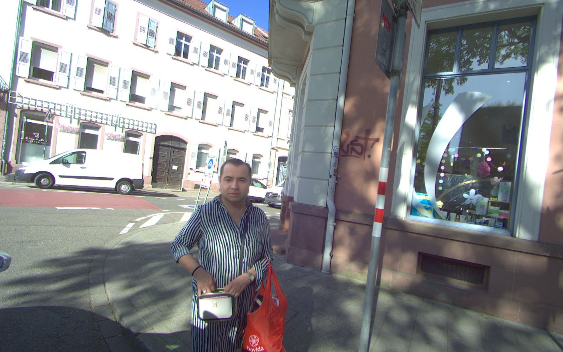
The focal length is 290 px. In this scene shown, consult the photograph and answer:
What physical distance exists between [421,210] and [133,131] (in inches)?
745

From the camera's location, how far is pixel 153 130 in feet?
63.5

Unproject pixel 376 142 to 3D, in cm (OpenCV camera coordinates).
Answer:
(134, -57, 413)

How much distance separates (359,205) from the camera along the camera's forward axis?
424 cm

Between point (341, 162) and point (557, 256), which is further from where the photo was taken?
point (341, 162)

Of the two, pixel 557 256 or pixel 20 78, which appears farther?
pixel 20 78

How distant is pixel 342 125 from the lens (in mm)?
4344

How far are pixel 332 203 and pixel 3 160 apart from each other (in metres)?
18.6

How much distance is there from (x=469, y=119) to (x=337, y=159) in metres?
1.78

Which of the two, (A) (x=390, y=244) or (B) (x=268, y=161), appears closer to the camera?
(A) (x=390, y=244)

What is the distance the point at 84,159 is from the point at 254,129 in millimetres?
13196

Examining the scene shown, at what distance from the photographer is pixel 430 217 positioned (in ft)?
13.1

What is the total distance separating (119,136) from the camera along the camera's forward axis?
59.2 feet

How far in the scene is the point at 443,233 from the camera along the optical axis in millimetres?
3615

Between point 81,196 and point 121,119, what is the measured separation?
27.5 ft

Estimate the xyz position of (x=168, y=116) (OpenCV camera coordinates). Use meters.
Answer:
(-7.82, -4.44, 19.83)

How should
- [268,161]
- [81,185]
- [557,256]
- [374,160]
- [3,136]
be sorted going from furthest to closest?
[268,161]
[3,136]
[81,185]
[374,160]
[557,256]

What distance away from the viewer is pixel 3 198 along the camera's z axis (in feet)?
27.9

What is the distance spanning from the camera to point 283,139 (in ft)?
84.5

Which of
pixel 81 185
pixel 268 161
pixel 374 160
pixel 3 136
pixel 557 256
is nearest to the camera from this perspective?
pixel 557 256

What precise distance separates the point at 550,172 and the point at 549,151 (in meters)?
0.24

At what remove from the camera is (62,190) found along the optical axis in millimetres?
12840

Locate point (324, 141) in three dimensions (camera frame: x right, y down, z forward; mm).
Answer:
(641, -633, 4482)
